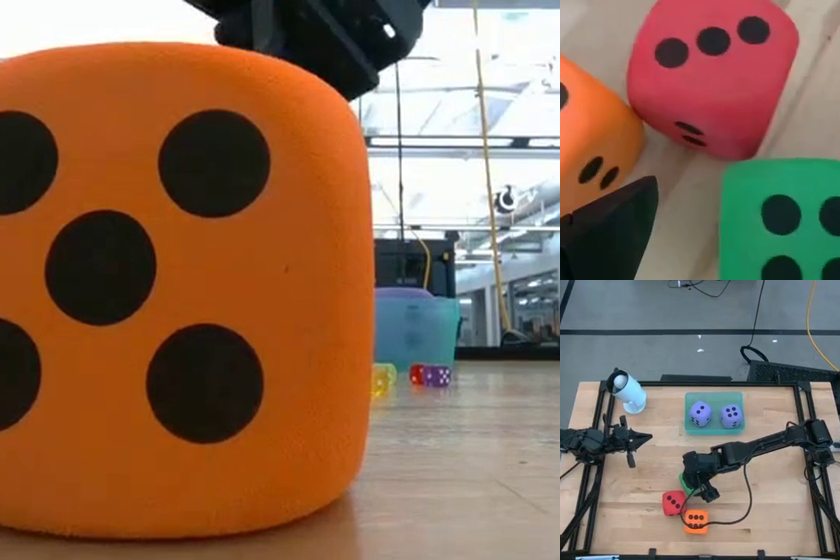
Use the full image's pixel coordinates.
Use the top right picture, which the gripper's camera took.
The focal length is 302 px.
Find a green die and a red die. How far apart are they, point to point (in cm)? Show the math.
Green die: pixel (805, 228), depth ~ 11.7 cm
Red die: pixel (709, 67), depth ~ 13.2 cm
Gap in the image plane ~ 7.7 cm
Depth gap = 13.2 - 11.7 = 1.5 cm
Total distance = sqrt(gap in the image plane**2 + depth gap**2) = sqrt(7.7**2 + 1.5**2) = 7.8 cm
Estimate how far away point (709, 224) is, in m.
0.192
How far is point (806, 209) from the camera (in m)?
0.119
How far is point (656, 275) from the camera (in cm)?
18.3
